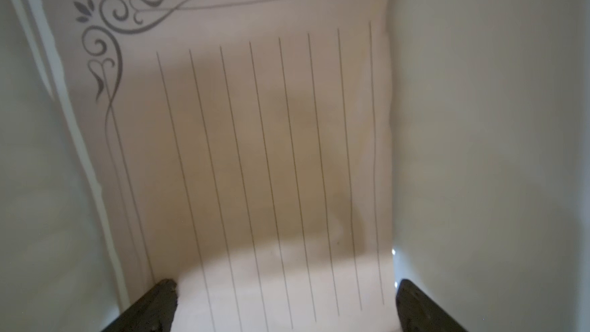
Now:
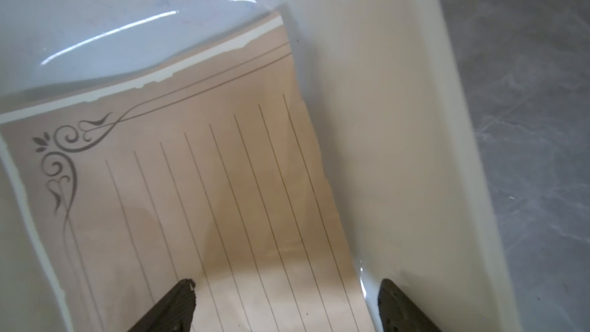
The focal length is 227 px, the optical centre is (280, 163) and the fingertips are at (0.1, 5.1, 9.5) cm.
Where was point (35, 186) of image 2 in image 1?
[74, 63]
